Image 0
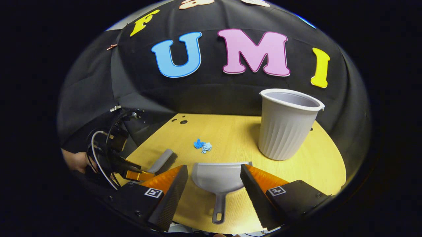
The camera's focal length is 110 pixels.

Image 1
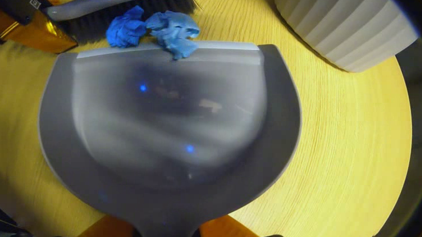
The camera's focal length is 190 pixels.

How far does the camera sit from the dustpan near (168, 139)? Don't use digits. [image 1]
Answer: Fifteen centimetres.
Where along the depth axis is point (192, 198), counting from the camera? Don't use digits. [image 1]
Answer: Twelve centimetres.
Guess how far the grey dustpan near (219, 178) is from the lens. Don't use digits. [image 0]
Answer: Thirty centimetres.
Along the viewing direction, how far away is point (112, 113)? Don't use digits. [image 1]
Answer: Fourteen centimetres.
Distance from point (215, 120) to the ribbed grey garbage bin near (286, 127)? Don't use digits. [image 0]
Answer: Forty-eight centimetres.
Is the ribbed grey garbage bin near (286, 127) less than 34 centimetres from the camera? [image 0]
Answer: Yep.
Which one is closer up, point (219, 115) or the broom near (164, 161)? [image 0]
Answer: The broom near (164, 161).
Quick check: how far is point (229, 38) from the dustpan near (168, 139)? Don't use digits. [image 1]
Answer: Fourteen centimetres.
